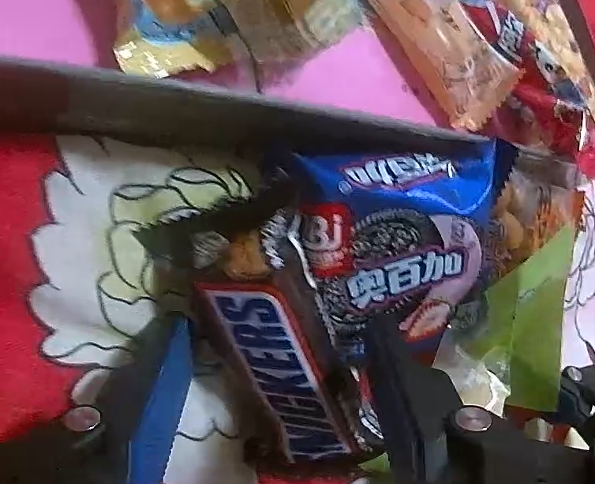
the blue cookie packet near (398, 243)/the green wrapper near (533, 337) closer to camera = the blue cookie packet
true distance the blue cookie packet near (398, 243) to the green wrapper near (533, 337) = 6.4cm
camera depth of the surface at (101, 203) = 10.6cm
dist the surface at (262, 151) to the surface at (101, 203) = 4.3cm
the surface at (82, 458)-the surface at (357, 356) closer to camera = the surface at (82, 458)
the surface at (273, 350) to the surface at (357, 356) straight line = 2.3cm
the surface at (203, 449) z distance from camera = 11.4cm
